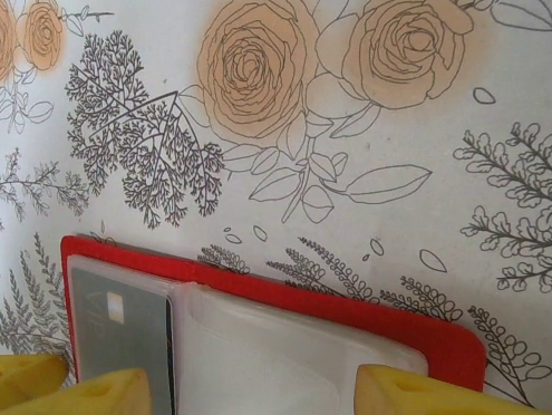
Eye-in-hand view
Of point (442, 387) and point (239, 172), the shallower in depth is point (442, 387).
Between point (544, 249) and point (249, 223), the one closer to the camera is point (544, 249).
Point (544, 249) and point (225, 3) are 10.0 centimetres apart.
